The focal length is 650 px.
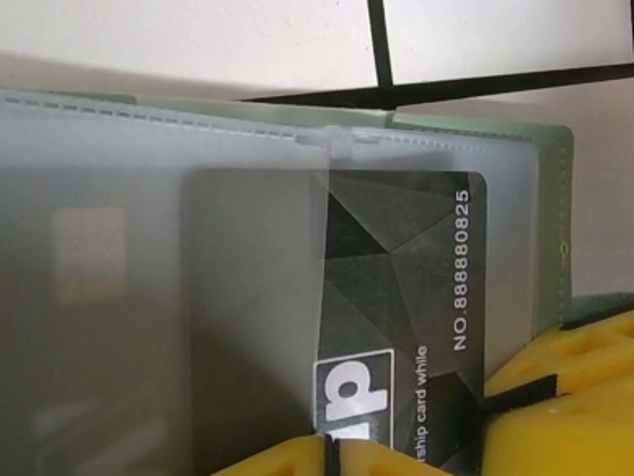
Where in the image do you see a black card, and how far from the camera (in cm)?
[416, 250], 10.5 cm

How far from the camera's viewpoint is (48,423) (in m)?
0.074

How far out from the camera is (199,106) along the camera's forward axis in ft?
0.308

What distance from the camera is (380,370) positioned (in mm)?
101

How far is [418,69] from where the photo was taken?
4.84 inches

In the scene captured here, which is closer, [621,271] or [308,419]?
[308,419]

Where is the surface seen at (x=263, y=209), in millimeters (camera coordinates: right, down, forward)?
(-7, -4, 89)

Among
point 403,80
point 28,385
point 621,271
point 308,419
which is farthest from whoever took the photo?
point 621,271

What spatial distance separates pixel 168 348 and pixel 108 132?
28 mm

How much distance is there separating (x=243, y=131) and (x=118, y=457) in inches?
1.76

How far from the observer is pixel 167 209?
81 millimetres

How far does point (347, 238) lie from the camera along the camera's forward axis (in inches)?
3.79

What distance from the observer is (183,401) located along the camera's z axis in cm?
8.3

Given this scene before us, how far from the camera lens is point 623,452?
92mm

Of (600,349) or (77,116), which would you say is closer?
(77,116)

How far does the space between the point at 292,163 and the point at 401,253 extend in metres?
0.024

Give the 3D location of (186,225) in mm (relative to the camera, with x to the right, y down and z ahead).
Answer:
(-17, -2, 82)

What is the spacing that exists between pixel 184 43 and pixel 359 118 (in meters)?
0.033
